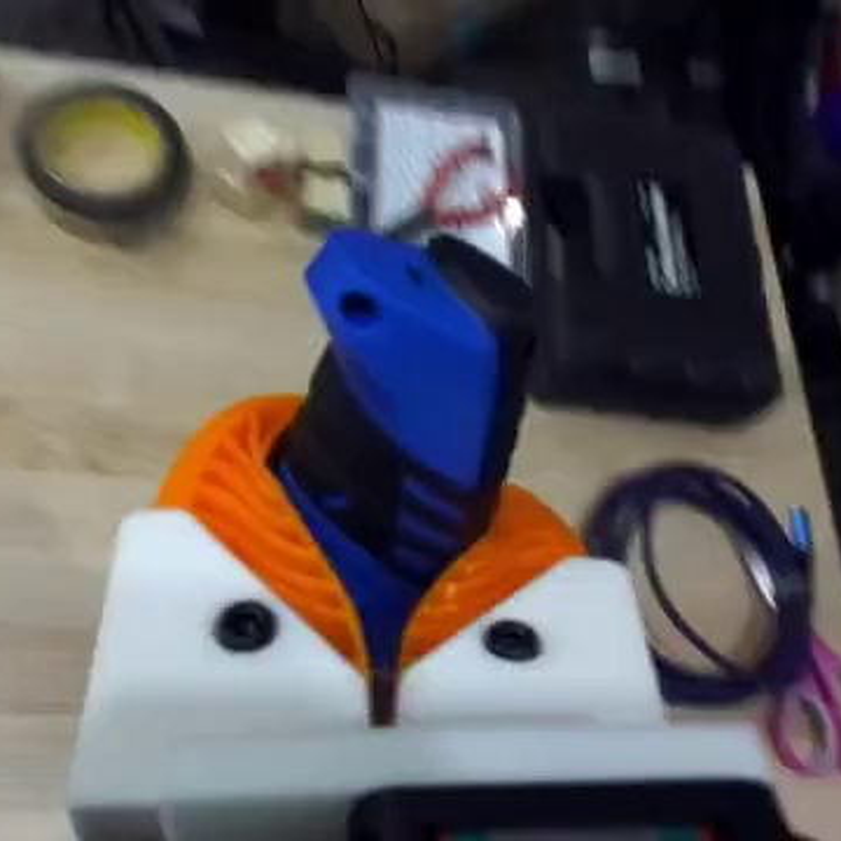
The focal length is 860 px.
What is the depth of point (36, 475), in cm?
50.8
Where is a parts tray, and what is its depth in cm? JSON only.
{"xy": [421, 171], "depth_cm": 61.0}
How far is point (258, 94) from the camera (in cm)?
65.3
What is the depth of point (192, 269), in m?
0.584
